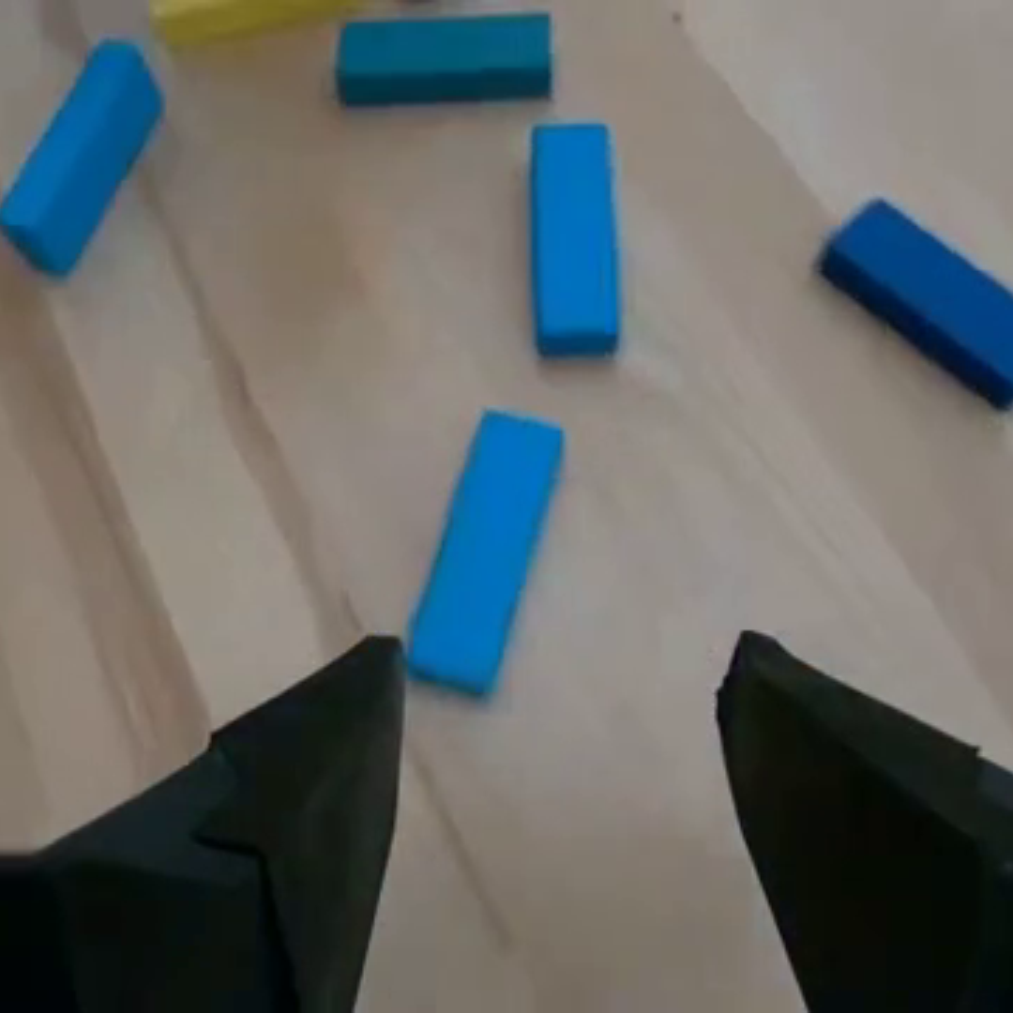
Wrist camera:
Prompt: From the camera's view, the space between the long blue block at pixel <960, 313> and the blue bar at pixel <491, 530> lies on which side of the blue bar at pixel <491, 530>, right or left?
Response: right

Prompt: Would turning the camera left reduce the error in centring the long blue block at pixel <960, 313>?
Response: no

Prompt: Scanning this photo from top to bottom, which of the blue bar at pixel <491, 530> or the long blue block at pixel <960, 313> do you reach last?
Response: the blue bar

